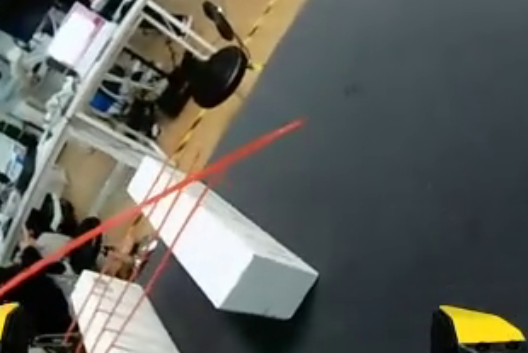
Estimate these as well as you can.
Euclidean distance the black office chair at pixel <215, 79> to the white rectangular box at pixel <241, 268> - 134 centimetres
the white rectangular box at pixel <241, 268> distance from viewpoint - 30 centimetres
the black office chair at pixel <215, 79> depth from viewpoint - 156 centimetres
